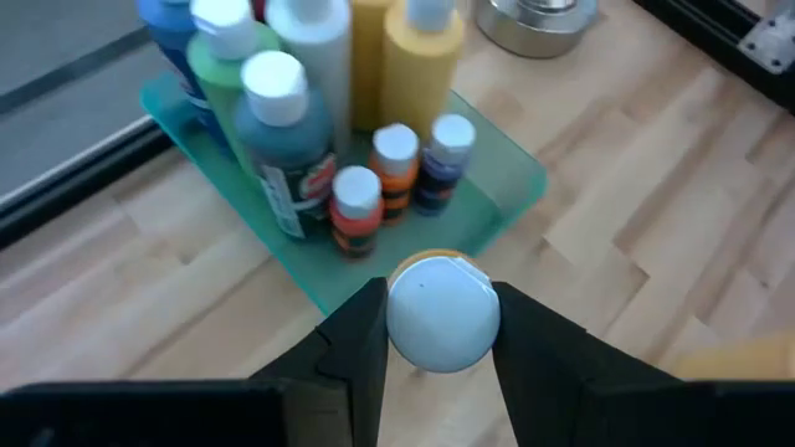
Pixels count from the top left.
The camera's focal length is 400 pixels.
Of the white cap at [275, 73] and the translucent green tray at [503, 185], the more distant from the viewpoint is the translucent green tray.
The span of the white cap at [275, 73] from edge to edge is 1.1 in.
